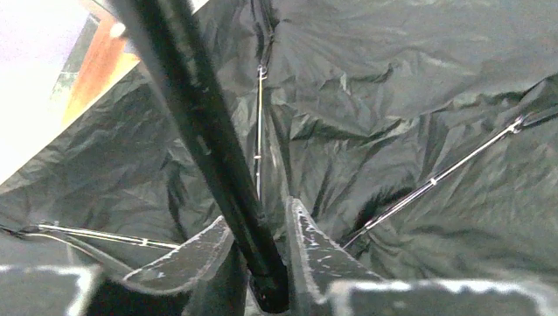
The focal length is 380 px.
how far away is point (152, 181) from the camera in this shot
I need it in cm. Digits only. 40.1
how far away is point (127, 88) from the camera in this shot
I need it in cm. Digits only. 45.7
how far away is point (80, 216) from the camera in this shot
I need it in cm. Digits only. 39.2
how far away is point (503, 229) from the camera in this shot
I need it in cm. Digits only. 30.9
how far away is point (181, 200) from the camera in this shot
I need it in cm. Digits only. 39.0
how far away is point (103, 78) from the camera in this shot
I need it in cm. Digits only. 49.9
